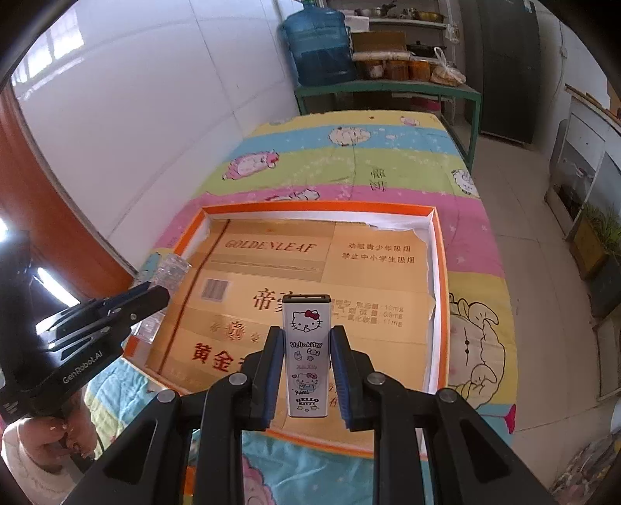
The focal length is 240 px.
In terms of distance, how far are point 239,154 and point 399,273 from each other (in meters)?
0.451

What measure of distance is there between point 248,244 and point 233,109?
1.527 feet

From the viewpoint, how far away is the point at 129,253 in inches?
12.14

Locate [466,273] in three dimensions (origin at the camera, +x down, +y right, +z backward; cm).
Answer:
(0.2, 16.0, -20.2)

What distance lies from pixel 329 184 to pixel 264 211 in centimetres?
10.6

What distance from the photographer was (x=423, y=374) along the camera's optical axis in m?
0.160

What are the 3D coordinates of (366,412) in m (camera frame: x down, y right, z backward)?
(0.046, 0.019, -0.066)

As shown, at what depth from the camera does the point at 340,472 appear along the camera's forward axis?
130mm

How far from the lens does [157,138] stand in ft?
1.043

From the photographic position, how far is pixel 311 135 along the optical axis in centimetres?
45.7

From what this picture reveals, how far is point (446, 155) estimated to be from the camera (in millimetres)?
330

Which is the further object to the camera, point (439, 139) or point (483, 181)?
point (483, 181)

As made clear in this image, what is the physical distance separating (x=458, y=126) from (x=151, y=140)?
215.5 centimetres

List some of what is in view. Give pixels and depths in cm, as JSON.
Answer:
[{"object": "white hello kitty case", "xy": [307, 350], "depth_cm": 11.9}]

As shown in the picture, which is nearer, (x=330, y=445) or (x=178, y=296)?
(x=330, y=445)

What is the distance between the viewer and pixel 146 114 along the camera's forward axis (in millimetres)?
276

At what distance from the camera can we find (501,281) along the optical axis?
0.611 feet

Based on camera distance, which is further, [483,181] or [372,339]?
[483,181]
